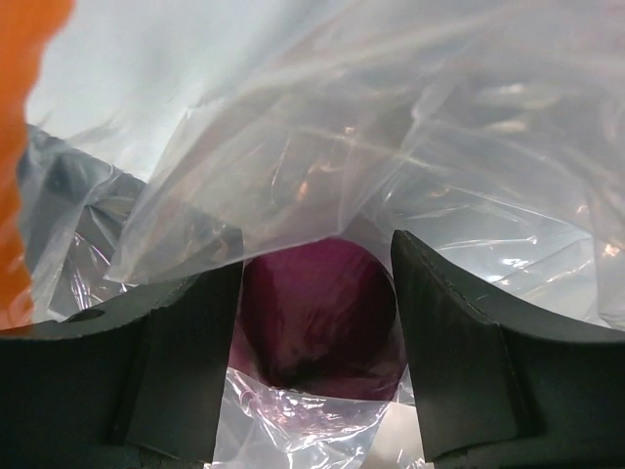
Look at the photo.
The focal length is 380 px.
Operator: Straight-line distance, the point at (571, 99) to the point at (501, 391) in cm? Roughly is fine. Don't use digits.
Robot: ten centimetres
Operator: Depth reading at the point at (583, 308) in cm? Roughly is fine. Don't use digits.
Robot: fifteen centimetres
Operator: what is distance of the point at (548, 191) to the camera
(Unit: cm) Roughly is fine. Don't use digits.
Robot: fourteen centimetres
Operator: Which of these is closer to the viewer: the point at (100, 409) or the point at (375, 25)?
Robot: the point at (100, 409)
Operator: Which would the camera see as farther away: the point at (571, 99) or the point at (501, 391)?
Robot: the point at (571, 99)
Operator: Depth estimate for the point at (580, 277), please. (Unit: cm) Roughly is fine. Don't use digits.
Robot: fifteen centimetres
